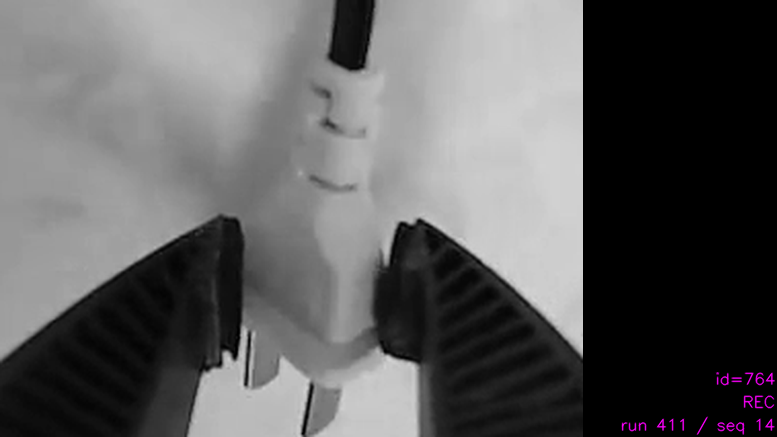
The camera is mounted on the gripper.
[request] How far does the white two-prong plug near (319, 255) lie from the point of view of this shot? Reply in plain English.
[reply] Judging by eye, the white two-prong plug near (319, 255) is 11.5 cm from the camera.
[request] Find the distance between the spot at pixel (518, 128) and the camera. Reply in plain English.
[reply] The estimated depth of the spot at pixel (518, 128) from the camera is 11.5 cm.
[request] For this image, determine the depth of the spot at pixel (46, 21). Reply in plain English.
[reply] In this image, the depth of the spot at pixel (46, 21) is roughly 10.7 cm.
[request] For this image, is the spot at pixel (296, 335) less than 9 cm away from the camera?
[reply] No.
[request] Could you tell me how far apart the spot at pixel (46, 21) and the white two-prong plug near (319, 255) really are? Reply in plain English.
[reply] distance from the spot at pixel (46, 21) to the white two-prong plug near (319, 255) is roughly 4.3 cm
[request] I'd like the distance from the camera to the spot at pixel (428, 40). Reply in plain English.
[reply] The spot at pixel (428, 40) lies at roughly 10.7 cm from the camera.
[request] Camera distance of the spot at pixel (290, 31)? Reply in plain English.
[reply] The spot at pixel (290, 31) is at a depth of 10.7 cm.
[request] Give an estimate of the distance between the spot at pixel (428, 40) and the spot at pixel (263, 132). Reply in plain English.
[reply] A string stretched from the spot at pixel (428, 40) to the spot at pixel (263, 132) would measure 2.4 cm.
